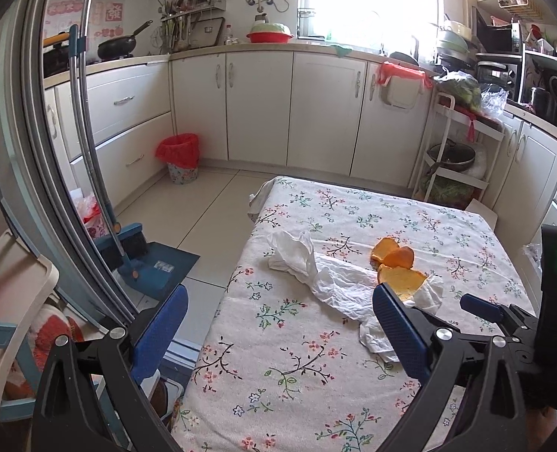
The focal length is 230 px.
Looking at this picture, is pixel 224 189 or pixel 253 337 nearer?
pixel 253 337

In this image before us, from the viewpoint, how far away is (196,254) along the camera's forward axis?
2.807 ft

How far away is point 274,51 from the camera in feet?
2.99

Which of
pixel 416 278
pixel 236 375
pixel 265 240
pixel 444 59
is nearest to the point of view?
pixel 236 375

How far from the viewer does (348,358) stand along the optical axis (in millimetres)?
186

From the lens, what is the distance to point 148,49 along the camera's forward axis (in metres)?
1.20

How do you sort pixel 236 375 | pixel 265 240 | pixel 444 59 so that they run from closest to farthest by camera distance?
pixel 236 375
pixel 265 240
pixel 444 59

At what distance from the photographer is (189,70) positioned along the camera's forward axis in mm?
1027

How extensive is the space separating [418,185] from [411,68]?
0.63 m

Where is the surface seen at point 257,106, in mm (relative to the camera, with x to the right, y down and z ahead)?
(-112, -647, 1120)

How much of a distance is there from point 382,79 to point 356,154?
1.472 feet

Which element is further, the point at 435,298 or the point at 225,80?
the point at 225,80

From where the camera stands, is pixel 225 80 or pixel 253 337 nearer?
pixel 253 337

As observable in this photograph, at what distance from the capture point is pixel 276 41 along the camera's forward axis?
0.98 m

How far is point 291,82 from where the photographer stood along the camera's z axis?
1.00 metres

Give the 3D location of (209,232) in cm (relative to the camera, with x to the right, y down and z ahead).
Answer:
(-29.7, 2.7, 95.9)

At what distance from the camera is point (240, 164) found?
137.4cm

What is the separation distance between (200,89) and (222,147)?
15.26 inches

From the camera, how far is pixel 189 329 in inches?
24.05

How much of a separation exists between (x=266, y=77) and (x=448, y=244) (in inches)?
43.98

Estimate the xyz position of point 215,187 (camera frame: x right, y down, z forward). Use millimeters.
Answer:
(-352, -219, 1252)

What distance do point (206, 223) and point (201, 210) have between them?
0.11 meters

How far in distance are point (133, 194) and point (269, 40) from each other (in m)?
1.14
